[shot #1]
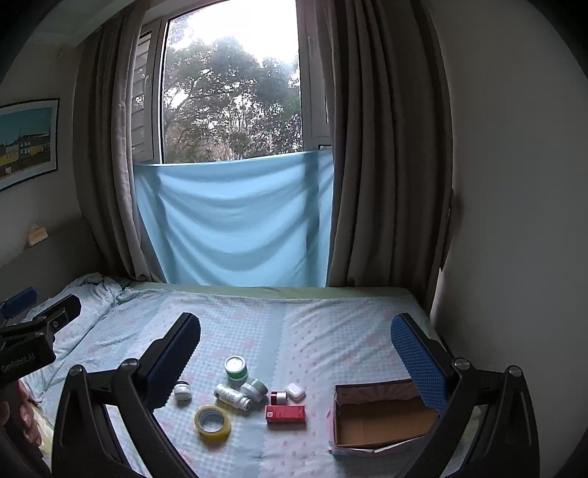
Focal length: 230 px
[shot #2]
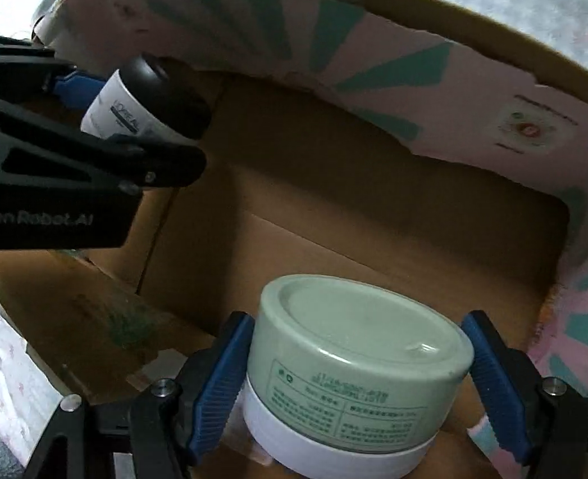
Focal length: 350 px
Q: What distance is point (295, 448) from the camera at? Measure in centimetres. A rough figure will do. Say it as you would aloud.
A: eight centimetres
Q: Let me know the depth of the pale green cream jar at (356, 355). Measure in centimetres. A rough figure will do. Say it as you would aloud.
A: eight centimetres
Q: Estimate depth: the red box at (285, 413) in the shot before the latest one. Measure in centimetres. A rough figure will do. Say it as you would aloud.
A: forty-five centimetres
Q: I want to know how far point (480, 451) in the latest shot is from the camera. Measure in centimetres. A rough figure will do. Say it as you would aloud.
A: thirteen centimetres
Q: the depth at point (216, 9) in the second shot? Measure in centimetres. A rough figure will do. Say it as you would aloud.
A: thirteen centimetres
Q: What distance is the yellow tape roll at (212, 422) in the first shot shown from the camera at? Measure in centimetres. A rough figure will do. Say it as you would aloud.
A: forty-four centimetres
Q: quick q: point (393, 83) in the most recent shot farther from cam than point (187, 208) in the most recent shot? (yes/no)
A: no
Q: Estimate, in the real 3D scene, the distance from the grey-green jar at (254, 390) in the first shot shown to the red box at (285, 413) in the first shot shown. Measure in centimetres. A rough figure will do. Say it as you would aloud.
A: eleven centimetres
